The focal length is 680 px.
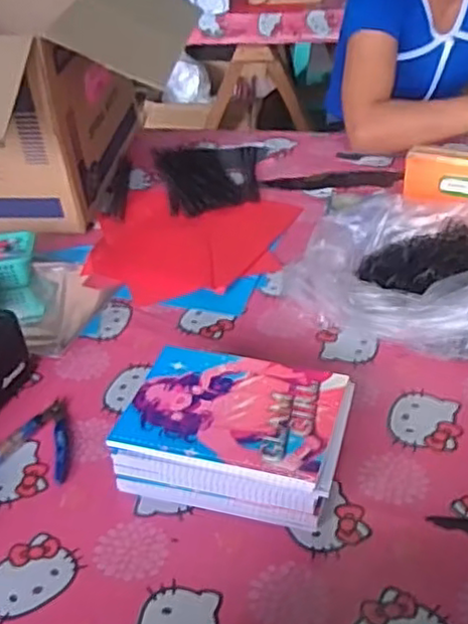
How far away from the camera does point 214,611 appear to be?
1.825 ft

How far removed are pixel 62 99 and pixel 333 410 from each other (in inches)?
24.70

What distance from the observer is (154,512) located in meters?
0.65

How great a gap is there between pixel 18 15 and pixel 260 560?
1315 millimetres

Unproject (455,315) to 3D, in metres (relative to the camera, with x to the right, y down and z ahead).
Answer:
(0.250, 0.004, 0.767)

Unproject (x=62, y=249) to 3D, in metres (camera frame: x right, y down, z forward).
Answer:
(-0.269, -0.098, 1.070)

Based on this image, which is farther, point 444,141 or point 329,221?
point 444,141

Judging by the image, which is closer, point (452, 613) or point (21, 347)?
point (452, 613)

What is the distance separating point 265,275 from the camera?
37.62 inches

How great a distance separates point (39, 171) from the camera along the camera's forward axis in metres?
1.03

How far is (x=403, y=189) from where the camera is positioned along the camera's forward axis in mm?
1012

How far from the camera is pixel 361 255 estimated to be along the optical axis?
2.993ft

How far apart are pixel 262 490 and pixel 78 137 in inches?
26.93

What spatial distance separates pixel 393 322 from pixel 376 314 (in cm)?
2.1

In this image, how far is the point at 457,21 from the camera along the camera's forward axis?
4.336 feet

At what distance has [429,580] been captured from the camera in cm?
56.9

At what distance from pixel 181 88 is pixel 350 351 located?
7.463 feet

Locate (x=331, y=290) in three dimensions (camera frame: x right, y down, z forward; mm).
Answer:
(119, -26, 833)

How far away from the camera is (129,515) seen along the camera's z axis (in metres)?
0.64

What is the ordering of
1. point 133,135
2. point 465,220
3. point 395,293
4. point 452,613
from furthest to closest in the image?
point 133,135 → point 465,220 → point 395,293 → point 452,613

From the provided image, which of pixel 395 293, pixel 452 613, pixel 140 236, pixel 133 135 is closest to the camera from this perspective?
pixel 452 613

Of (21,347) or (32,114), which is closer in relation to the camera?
(21,347)

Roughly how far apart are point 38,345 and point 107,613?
1.238 ft
